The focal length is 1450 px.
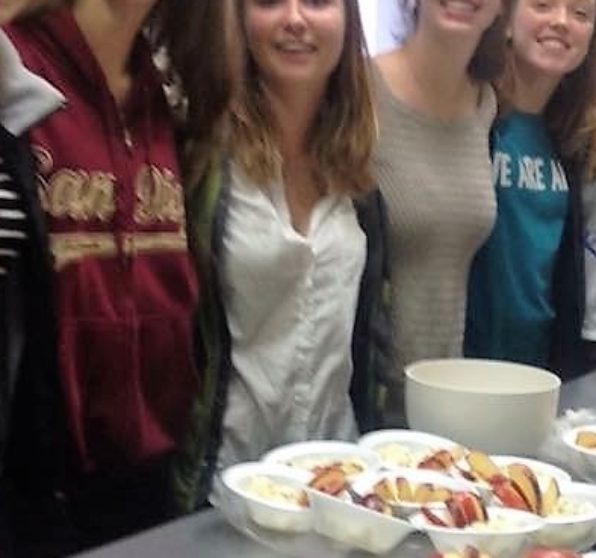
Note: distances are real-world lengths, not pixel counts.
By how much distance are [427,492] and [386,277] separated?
2.24ft

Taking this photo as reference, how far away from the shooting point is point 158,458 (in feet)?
6.45

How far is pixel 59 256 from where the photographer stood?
1.78 metres

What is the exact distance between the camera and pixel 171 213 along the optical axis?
75.2 inches

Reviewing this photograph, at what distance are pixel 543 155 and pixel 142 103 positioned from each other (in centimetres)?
86

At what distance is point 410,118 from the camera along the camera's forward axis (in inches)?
90.4

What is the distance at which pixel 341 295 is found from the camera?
6.54 feet

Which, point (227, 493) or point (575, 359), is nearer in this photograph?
point (227, 493)

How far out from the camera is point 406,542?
1.47m

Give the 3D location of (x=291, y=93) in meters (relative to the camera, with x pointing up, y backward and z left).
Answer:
(0.27, -2.08, 0.01)

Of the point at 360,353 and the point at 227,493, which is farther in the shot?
the point at 360,353

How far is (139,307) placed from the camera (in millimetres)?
1869

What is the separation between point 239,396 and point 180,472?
5.5 inches

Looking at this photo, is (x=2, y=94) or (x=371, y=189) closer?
(x=2, y=94)

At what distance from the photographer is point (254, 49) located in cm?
206

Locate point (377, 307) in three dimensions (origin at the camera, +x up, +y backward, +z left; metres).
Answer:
(-0.04, -2.10, -0.12)

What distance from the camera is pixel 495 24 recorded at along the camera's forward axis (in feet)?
7.94

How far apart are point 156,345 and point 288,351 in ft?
0.59

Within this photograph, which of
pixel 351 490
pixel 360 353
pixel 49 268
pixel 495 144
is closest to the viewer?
pixel 351 490

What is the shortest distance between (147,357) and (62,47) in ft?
1.36

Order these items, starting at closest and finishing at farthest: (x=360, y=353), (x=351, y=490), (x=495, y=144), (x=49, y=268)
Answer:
(x=351, y=490) → (x=49, y=268) → (x=360, y=353) → (x=495, y=144)

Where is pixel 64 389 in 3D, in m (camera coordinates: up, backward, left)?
(-0.14, -1.83, 0.29)

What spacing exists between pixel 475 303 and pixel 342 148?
53 centimetres
